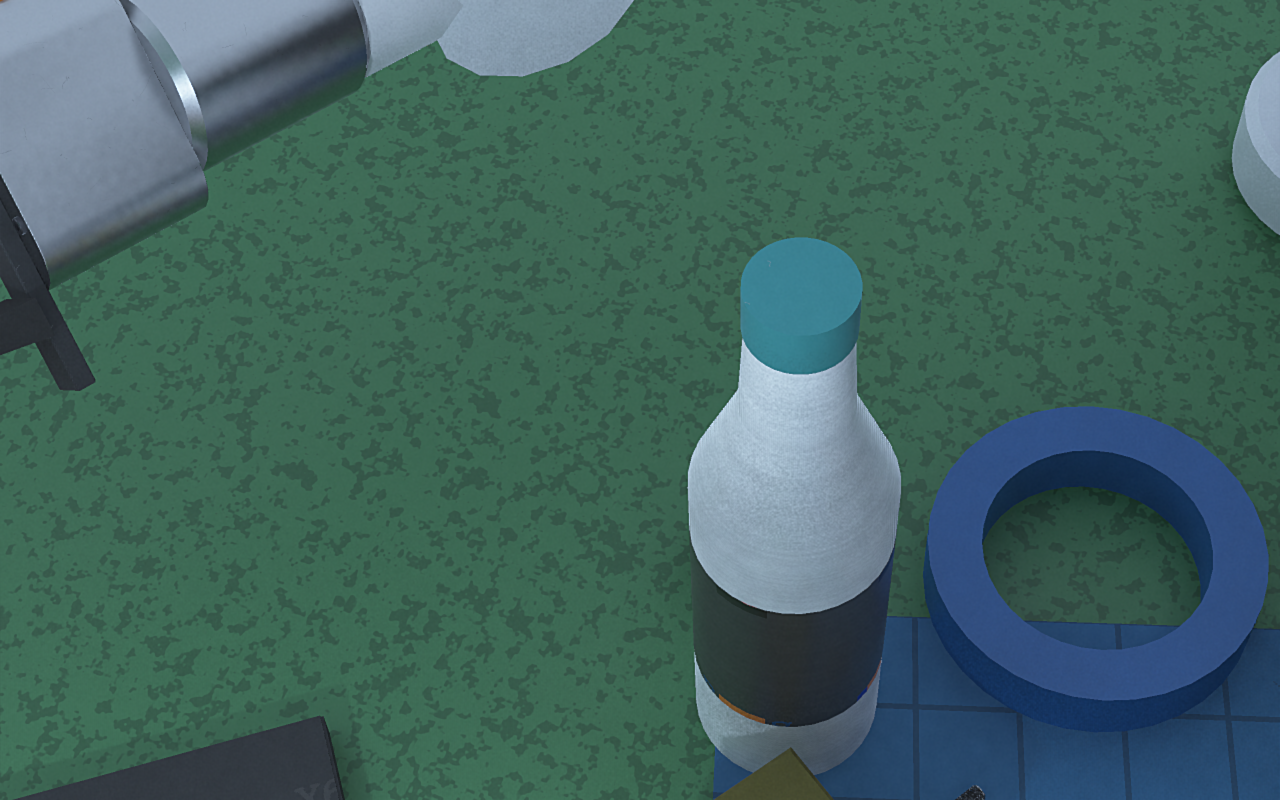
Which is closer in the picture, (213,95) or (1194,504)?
(213,95)

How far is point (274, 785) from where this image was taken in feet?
2.353

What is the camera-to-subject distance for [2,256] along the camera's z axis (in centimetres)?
60.3

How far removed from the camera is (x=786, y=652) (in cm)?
65.0

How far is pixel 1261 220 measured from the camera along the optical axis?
83.9 cm

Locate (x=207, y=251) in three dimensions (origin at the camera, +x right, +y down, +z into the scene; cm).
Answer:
(-16.6, -5.7, 85.5)

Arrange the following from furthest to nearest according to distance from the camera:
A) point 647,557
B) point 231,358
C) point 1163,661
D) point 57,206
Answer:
point 231,358, point 647,557, point 1163,661, point 57,206

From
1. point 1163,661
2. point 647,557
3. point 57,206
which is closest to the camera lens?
point 57,206

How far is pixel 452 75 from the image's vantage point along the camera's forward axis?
2.951 feet

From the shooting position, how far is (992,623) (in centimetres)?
72.7

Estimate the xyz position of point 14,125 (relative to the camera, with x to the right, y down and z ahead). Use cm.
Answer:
(-16.6, -7.3, 59.1)

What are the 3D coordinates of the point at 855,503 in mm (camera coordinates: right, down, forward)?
(58, 28, 602)

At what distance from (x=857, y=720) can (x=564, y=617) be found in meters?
0.112

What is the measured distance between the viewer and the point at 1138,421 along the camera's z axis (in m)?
0.768

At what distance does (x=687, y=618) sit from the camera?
76.1 cm

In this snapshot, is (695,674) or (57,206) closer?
(57,206)

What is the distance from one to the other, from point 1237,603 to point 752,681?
0.172 m

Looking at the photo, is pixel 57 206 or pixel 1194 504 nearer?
pixel 57 206

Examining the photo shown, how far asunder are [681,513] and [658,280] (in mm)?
102

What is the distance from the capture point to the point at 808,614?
0.631 m

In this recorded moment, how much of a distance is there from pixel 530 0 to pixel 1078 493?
0.265 m

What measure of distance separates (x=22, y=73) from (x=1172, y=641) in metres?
0.396

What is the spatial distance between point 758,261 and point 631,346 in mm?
272
